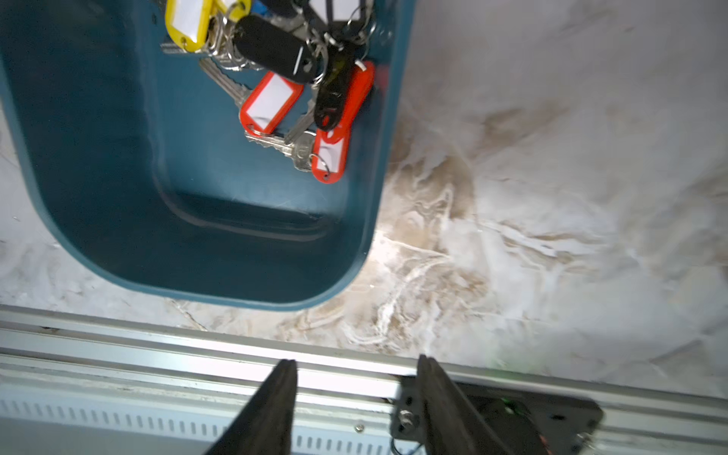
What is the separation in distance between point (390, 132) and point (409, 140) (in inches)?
2.76

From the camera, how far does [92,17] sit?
131mm

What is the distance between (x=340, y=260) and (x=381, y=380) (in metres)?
0.16

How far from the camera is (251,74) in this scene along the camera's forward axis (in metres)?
0.16

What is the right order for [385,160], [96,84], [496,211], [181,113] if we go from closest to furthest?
[385,160]
[96,84]
[181,113]
[496,211]

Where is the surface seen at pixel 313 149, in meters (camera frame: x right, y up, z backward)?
(-0.030, 0.048, -0.171)

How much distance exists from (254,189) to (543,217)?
214 mm

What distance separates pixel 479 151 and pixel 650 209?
138mm

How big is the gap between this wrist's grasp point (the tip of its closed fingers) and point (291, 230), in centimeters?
11.6

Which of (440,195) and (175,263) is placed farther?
(440,195)

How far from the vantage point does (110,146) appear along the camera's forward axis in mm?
147

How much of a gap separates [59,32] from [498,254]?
28.3 cm

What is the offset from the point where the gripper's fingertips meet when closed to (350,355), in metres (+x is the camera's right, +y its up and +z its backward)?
(-0.008, -0.062, -0.144)

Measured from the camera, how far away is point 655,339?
0.23 meters

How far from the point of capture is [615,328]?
0.735ft

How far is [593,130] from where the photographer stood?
0.562ft

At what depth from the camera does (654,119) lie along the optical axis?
0.17 m

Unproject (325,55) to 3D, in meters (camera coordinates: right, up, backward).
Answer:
(-0.020, 0.095, -0.151)

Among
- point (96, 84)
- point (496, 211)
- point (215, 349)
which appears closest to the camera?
point (96, 84)

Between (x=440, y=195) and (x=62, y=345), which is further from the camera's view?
(x=62, y=345)

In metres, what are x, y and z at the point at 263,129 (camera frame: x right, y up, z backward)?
(-0.062, 0.059, -0.166)

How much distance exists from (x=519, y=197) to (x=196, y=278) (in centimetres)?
21.9

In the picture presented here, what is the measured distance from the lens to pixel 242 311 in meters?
0.22

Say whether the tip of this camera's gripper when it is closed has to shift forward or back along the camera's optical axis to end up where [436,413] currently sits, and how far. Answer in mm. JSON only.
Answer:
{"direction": "back", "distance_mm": 22}

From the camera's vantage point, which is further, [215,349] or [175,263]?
[215,349]

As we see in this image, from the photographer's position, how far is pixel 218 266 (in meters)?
0.16

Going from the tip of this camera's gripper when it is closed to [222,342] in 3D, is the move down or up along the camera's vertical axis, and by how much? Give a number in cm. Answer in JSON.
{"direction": "down", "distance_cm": 4.8}
